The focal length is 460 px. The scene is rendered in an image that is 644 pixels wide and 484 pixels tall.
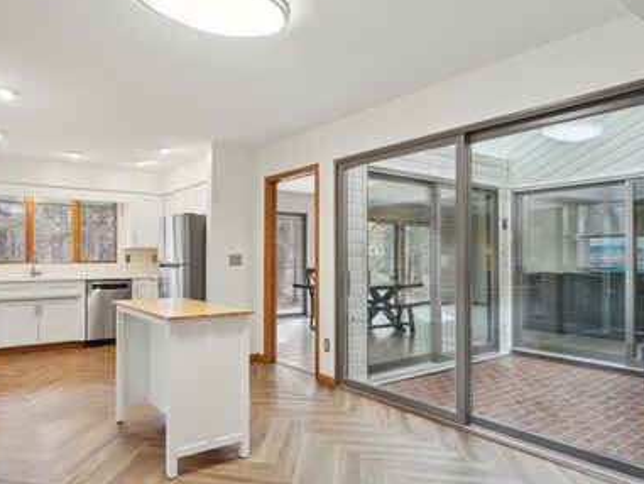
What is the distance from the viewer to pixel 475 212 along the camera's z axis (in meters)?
3.63

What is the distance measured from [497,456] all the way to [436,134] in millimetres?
2184

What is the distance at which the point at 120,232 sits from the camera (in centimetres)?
650

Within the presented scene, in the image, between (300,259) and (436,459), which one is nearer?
(436,459)

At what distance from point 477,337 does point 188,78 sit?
2859 mm

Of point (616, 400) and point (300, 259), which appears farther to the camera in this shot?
point (300, 259)

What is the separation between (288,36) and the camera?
2.73 metres

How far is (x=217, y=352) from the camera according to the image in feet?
8.85

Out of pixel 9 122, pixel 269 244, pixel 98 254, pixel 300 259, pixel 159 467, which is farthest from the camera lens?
pixel 300 259

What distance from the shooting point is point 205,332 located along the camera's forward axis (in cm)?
264

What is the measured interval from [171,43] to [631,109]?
2663 millimetres

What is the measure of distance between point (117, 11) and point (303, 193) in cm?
705

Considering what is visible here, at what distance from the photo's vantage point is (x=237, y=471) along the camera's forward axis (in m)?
2.55

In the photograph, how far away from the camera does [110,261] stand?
645 centimetres

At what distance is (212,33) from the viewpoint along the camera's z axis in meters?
2.43

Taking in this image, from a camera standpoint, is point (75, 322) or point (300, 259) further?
point (300, 259)

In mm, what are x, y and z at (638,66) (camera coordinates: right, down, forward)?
(1572, -887, 2673)

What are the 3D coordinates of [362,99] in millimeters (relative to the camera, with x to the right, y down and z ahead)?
(290, -1147, 3868)

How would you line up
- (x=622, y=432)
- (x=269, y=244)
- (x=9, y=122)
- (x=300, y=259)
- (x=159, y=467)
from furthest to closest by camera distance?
(x=300, y=259), (x=269, y=244), (x=9, y=122), (x=622, y=432), (x=159, y=467)

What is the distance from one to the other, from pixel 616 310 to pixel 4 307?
5.96m

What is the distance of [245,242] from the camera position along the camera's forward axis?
5.27 meters

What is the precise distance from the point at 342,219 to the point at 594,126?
1.98 metres

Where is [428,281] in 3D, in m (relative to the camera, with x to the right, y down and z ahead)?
(0.84, 0.34, 4.03)
